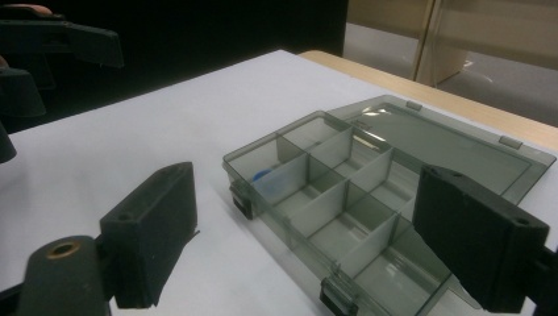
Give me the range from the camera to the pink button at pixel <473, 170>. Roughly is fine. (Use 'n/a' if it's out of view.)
n/a
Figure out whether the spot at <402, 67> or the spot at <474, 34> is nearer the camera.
The spot at <474, 34>
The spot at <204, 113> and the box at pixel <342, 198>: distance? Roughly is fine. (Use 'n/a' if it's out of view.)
10 inches
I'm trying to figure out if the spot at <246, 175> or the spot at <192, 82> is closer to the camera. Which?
The spot at <246, 175>
